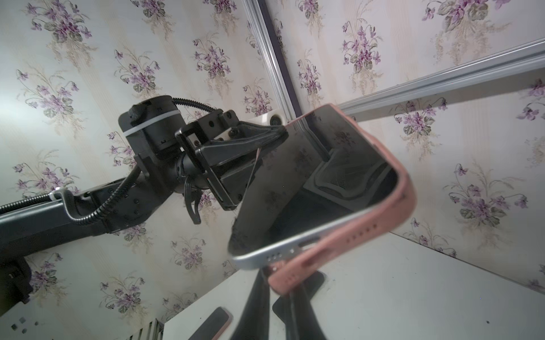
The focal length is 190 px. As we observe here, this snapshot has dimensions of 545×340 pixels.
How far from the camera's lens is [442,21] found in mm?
359

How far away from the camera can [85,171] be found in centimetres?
54.9

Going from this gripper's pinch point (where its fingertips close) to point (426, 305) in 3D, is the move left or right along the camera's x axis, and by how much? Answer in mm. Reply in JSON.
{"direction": "right", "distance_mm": 303}

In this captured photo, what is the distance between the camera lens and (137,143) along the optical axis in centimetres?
24.4

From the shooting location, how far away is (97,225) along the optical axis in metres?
0.240

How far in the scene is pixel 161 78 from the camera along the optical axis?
618 mm

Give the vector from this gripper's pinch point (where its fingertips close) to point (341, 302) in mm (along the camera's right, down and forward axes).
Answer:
(156, 248, 359)

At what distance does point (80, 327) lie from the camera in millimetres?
563

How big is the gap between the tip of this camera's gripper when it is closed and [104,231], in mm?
268

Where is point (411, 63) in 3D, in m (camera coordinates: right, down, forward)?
(0.301, -0.219, 0.427)

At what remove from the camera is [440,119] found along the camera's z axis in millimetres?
417

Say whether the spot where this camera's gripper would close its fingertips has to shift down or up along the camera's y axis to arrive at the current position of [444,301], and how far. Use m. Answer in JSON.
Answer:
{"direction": "down", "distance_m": 0.198}

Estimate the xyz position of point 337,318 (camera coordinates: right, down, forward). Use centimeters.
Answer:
(13.6, 31.4, 42.7)

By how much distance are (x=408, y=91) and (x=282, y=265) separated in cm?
44.5

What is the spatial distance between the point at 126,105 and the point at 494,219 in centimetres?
96.3

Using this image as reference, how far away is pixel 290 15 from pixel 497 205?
751 millimetres

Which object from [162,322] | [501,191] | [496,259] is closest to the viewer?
[501,191]

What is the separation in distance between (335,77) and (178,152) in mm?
547

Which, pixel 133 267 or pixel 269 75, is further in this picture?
pixel 269 75

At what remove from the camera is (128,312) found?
613mm

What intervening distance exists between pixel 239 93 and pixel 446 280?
77.3 centimetres

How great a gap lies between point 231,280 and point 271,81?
0.717 meters

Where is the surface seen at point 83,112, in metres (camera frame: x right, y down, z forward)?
(-0.544, -0.148, 0.539)

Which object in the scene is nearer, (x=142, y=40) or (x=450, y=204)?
(x=450, y=204)

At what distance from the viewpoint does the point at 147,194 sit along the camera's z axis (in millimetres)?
243

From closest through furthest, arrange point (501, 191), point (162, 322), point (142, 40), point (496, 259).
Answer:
point (501, 191)
point (496, 259)
point (142, 40)
point (162, 322)

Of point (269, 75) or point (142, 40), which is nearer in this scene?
point (142, 40)
